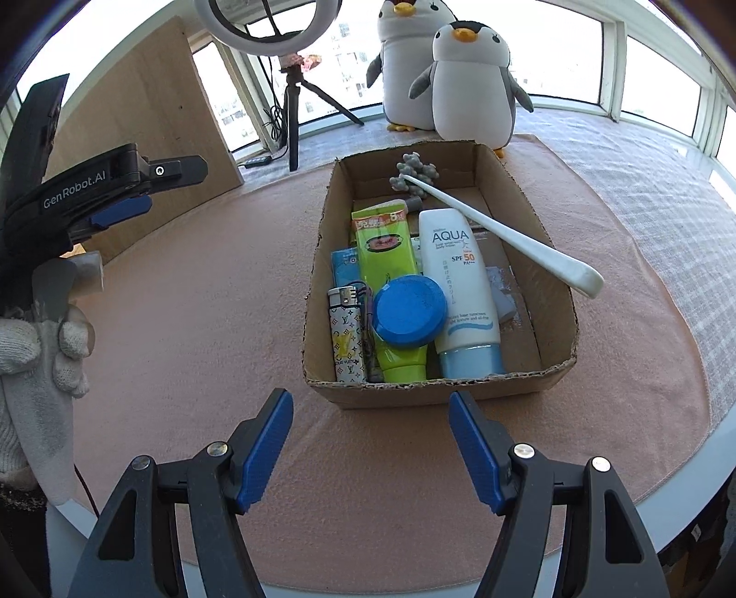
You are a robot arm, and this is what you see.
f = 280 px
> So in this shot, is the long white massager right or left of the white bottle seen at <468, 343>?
right
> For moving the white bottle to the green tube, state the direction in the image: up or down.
up
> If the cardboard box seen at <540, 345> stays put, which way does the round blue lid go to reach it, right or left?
right
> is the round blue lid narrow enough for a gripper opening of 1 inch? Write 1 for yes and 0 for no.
0
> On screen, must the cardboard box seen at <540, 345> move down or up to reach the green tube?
up
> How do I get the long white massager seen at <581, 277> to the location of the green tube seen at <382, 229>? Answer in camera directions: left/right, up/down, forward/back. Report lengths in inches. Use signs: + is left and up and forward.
(+4.3, +1.9, +3.6)
